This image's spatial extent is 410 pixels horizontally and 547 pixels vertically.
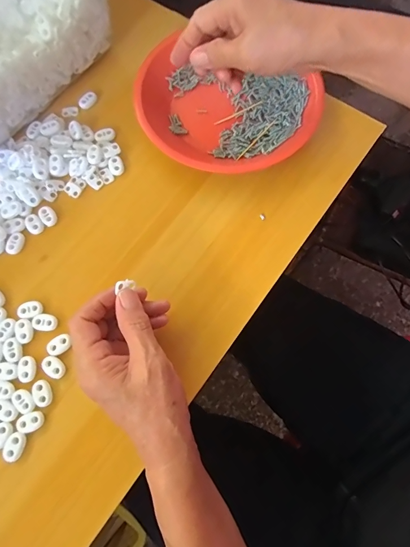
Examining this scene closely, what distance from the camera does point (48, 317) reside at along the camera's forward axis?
326 mm

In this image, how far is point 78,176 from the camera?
36.7cm

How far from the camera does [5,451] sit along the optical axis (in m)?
0.289

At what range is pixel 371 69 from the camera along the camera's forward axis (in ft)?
0.942

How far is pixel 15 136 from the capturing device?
1.264 feet

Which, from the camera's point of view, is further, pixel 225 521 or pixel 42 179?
pixel 42 179

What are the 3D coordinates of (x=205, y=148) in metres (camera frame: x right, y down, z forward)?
(0.001, -0.134, 0.378)

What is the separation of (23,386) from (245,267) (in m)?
0.229

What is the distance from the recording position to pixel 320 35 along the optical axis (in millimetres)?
274

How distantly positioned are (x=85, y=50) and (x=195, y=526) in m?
0.462

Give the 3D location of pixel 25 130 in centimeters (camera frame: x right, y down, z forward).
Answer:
(-19.9, -15.9, 38.9)

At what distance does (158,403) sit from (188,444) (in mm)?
41

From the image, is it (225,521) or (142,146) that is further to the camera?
(142,146)

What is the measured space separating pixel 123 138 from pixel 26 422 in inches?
11.57

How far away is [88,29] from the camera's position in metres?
0.371

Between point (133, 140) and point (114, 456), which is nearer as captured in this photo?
point (114, 456)

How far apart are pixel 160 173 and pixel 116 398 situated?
22.6 cm

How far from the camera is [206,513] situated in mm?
256

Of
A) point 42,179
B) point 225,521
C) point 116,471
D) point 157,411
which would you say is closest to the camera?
point 157,411

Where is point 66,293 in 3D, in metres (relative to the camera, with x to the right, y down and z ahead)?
(-0.132, 0.019, 0.335)

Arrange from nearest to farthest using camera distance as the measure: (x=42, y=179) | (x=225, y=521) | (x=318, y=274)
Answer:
(x=225, y=521), (x=42, y=179), (x=318, y=274)

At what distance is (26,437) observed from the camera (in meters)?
0.297

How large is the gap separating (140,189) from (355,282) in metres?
0.689
